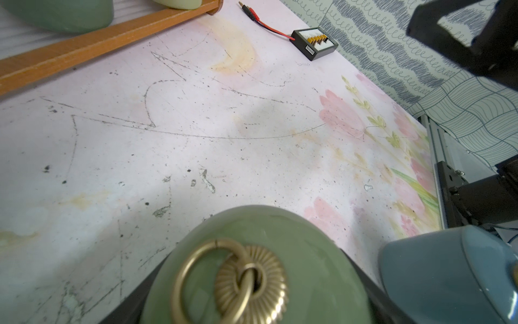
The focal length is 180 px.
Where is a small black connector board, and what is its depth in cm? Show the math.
Position in the image: (313, 43)
Opposite edges: (301, 29), (326, 54)
Size in pixels = sqrt((326 - 301)**2 + (54 - 29)**2) = 35 px
Real size ~ 7.5 cm
Depth = focal length * real size / size in pixels = 180 * 7.5 / 35 = 38.6 cm
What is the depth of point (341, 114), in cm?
32.2
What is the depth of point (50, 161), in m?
0.121
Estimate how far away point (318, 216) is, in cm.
19.1
